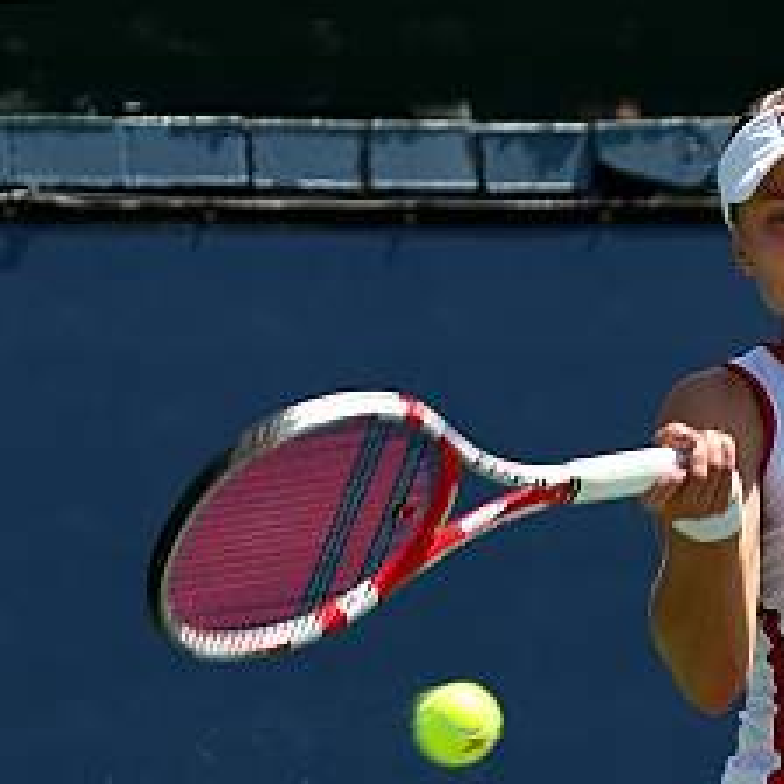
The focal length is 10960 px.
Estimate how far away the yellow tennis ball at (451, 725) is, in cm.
1067.2
